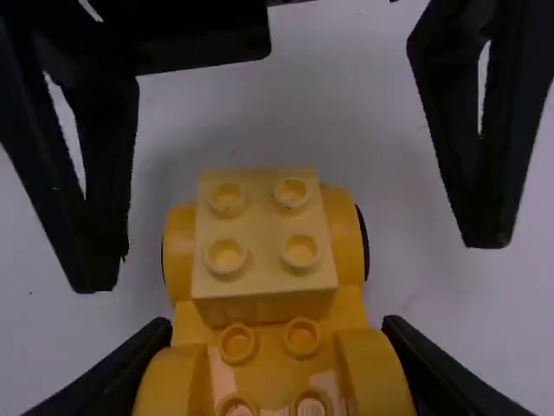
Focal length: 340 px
From where the picture was taken, pixel (85, 242) is about 8.0 centimeters away.
From where the picture was taken, pixel (16, 388) is about 10.1 centimeters away.
From where the picture was taken, pixel (344, 341) is about 7.7 centimeters away.
From where the picture was taken, pixel (246, 177) is about 9.1 centimeters away.
From where the picture was taken, pixel (250, 133) is about 17.3 centimeters away.
From where the picture was taken, pixel (148, 112) is about 19.3 centimeters away.
From the lens, pixel (388, 357) is about 7.2 centimeters away.
The straight-line distance between pixel (85, 242) and pixel (388, 357) is 7.4 centimeters.
